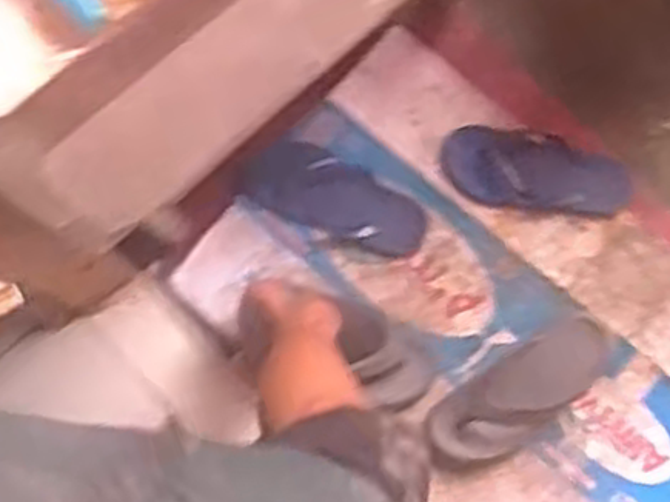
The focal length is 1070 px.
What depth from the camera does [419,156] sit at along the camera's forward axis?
1383 mm

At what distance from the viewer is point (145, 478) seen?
57.3 centimetres

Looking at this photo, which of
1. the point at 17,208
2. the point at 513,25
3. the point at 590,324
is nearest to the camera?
the point at 17,208

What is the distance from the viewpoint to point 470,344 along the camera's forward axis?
1351 millimetres

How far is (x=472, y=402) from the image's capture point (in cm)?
131.1

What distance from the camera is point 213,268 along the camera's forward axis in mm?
1397

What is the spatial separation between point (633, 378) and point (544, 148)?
1.027 feet

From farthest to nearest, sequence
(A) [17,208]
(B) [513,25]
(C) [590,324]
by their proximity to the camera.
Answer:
(B) [513,25] > (C) [590,324] > (A) [17,208]

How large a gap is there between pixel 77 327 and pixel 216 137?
0.35 metres

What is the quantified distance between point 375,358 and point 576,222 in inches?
12.61

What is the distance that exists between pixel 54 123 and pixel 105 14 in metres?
0.09

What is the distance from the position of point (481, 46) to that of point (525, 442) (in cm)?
52.7

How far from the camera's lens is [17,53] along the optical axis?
2.547 feet

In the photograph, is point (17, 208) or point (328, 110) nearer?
point (17, 208)

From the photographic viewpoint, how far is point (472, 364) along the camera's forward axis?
1.34 meters

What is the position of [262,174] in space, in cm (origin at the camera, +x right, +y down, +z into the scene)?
(-9.2, -9.9, 140.0)

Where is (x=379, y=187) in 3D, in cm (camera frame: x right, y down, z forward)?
(5.9, -8.3, 139.2)

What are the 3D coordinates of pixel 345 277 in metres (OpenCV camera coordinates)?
(0.015, 0.034, 1.391)

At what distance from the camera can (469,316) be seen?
136.2 centimetres

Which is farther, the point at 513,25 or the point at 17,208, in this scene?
the point at 513,25

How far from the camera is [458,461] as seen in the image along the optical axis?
1325 millimetres

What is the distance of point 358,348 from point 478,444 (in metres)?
0.19

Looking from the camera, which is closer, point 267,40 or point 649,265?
point 267,40
